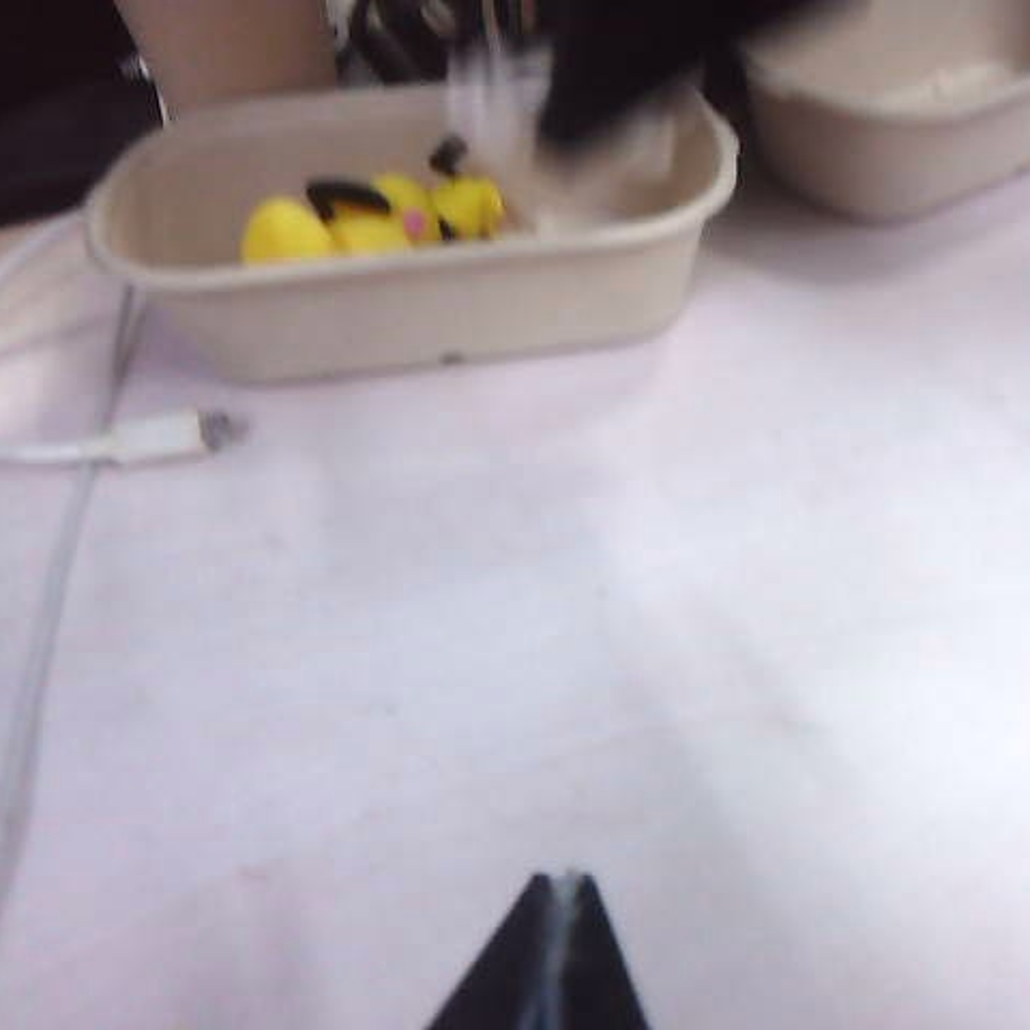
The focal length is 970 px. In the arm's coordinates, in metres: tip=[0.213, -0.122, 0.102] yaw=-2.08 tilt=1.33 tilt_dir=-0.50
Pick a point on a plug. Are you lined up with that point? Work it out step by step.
Plug: at (164, 436)
Spot straight below the gripper: below the image
Error right in the image: about -0.134 m
Error up in the image: about 0.169 m
Image right, in the arm's axes = (cos(yaw), sin(yaw)) = (cos(-2.08), sin(-2.08)) = (-0.487, -0.873)
Image up, in the arm's axes = (-sin(yaw), cos(yaw)) = (0.873, -0.487)
Move = error right * image right + error up * image up = -0.134 * (-0.487, -0.873) + 0.169 * (0.873, -0.487) = (0.213, 0.035) m
New position = tip + move = (0.213, -0.122) + (0.213, 0.035) = (0.426, -0.087) m
Distance to move = sqrt(0.213^2 + 0.035^2) = 0.216 m
Lined up (within 0.02 m)? 0.216 >= 0.02, so no
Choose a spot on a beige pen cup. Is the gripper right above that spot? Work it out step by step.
Beige pen cup: at (217, 43)
Spot straight below the gripper: below the image
Error right in the image: about -0.139 m
Error up in the image: about 0.291 m
Image right, in the arm's axes = (cos(yaw), sin(yaw)) = (cos(-2.08), sin(-2.08)) = (-0.487, -0.873)
Image up, in the arm's axes = (-sin(yaw), cos(yaw)) = (0.873, -0.487)
Move = error right * image right + error up * image up = -0.139 * (-0.487, -0.873) + 0.291 * (0.873, -0.487) = (0.322, -0.020) m
New position = tip + move = (0.213, -0.122) + (0.322, -0.020) = (0.535, -0.142) m
Distance to move = sqrt(0.322^2 + (-0.020)^2) = 0.323 m
Lined up (within 0.02 m)? 0.323 >= 0.02, so no
